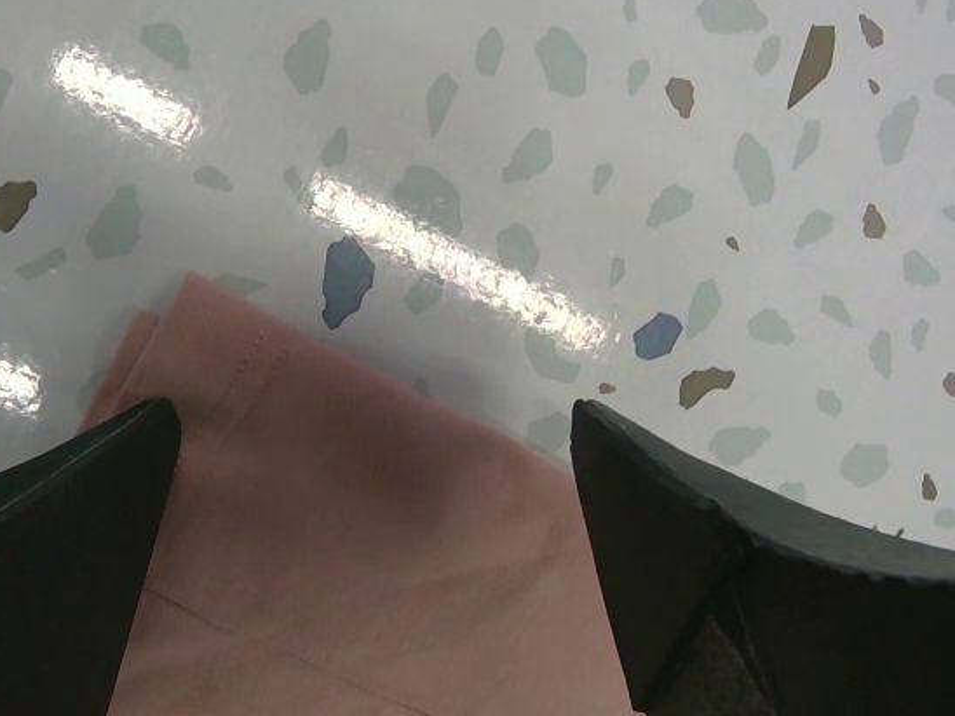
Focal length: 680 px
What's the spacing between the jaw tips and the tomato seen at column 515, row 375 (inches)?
can't see any tomato

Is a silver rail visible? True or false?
false

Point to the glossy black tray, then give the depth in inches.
not in this picture

What is the fingertip distance to the pink cloth seen at column 363, row 577 (inches)?
1.8

